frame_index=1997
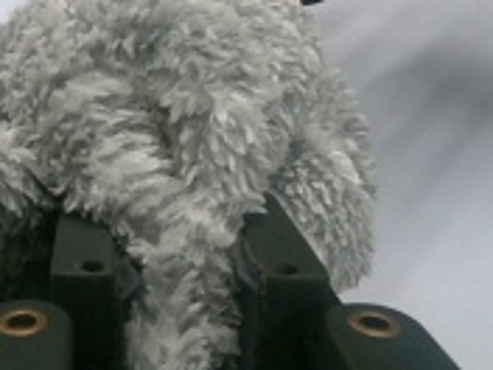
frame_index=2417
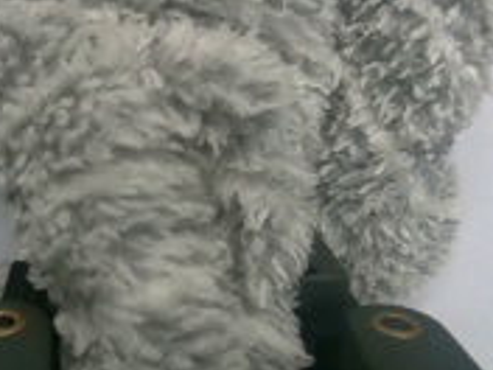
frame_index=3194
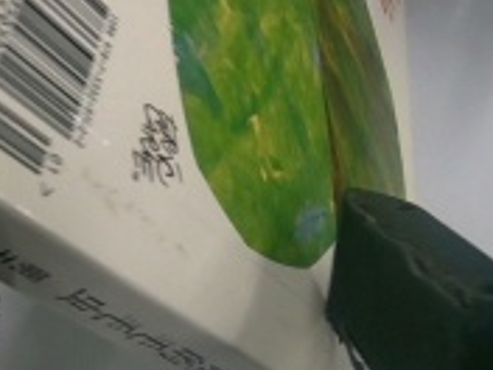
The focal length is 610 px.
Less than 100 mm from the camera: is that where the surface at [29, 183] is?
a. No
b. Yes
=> b
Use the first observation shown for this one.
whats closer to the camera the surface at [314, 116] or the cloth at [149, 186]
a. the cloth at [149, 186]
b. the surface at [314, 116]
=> a
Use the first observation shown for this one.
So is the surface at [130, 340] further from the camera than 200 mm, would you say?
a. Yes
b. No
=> b
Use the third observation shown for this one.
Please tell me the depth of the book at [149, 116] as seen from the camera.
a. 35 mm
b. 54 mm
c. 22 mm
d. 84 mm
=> d
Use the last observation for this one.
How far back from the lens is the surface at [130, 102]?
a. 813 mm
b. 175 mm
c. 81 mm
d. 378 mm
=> c
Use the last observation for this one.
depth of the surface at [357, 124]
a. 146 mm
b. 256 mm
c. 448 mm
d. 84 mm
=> a
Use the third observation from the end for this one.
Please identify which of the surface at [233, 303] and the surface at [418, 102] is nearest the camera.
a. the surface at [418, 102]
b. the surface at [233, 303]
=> b
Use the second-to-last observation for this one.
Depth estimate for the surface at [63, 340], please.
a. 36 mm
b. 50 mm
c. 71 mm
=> c
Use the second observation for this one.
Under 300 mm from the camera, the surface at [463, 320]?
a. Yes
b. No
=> a
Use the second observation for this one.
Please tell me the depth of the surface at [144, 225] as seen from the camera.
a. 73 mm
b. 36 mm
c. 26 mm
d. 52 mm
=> a
